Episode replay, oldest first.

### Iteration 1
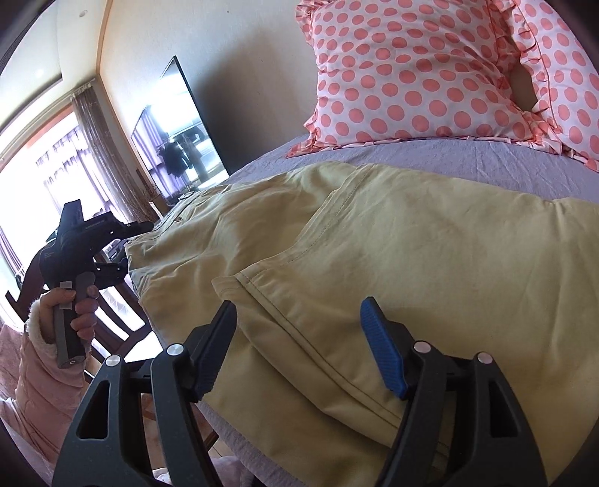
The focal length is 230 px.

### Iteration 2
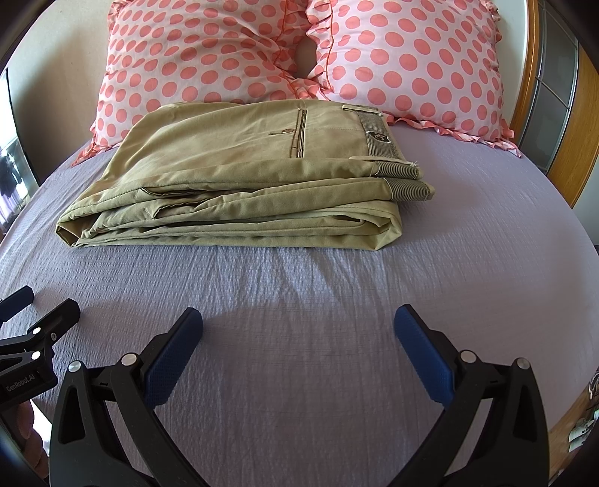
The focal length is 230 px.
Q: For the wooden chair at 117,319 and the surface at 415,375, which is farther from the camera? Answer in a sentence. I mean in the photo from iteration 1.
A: As for the wooden chair at 117,319 and the surface at 415,375, the farther away is the wooden chair at 117,319.
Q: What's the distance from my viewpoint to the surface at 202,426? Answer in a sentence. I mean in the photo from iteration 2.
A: Along the camera's viewing axis, the surface at 202,426 is 2.9 in out.
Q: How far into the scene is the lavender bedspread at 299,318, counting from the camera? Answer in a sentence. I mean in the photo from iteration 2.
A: The range from the camera to the lavender bedspread at 299,318 is 4.5 in.
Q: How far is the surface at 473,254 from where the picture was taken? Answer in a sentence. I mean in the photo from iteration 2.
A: Measured from the camera, the surface at 473,254 is 5.5 in away.
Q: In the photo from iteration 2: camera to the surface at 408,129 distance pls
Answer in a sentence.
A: The distance between the lens and the surface at 408,129 is 11.5 in.
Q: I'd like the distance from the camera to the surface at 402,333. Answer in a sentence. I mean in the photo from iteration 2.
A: From where the picture was taken, the surface at 402,333 is about 3.9 in away.
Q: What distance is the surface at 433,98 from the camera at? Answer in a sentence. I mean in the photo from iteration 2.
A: The z-distance from the camera to the surface at 433,98 is 10.4 in.
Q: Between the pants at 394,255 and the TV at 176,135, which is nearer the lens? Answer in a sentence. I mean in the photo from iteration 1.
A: Looking at the TV at 176,135 and the pants at 394,255, the camera sits closer to the pants.
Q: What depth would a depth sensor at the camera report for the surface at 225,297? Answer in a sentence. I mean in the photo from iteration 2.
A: From the lens, the surface at 225,297 is about 4.8 in away.
